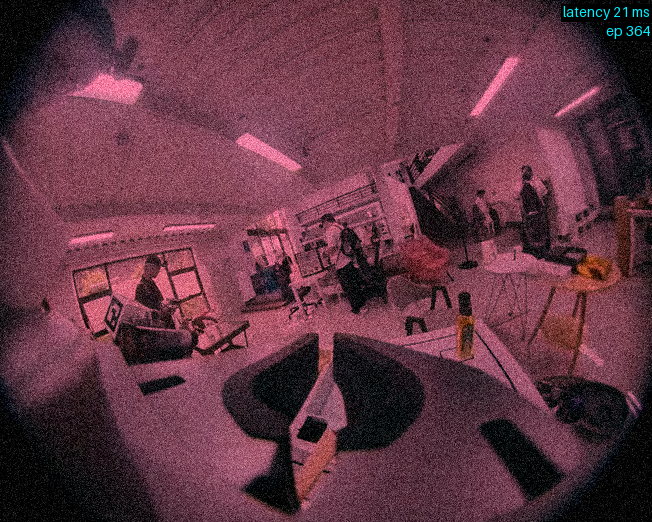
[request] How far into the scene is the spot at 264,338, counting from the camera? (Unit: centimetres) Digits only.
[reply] 242
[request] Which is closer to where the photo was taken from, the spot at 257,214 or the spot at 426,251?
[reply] spot at 426,251
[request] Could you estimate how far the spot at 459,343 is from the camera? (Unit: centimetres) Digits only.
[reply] 32
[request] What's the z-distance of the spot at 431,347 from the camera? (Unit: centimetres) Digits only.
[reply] 41
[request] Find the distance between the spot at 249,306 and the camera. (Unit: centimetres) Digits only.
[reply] 454
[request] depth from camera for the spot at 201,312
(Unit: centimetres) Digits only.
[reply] 377
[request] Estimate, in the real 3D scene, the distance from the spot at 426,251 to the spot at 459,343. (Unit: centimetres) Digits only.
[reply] 263
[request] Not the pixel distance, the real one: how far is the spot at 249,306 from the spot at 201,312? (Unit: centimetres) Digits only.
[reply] 151
